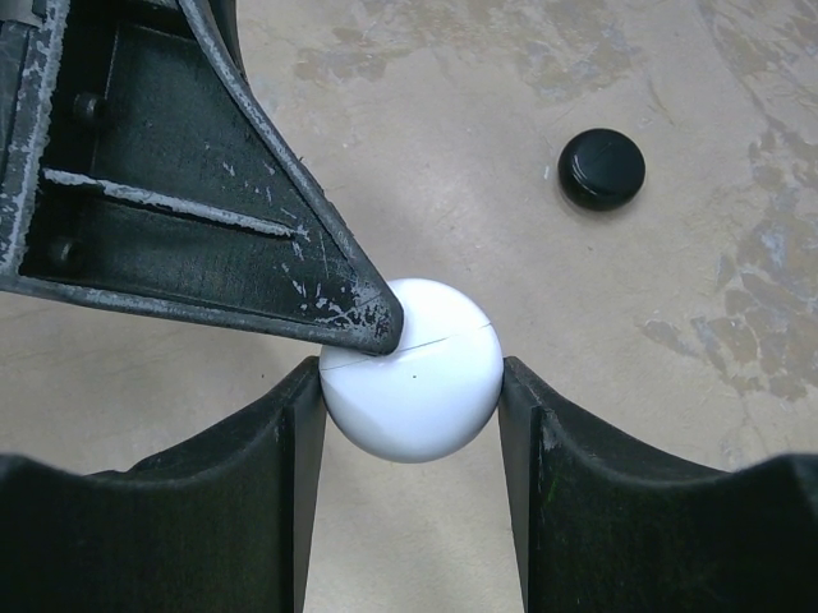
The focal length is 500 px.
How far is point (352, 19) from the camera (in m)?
0.328
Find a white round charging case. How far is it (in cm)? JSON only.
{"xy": [412, 390], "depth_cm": 12.4}
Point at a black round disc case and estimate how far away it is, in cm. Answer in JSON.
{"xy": [601, 167], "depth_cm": 28.1}
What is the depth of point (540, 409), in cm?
10.0
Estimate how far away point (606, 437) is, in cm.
8.6
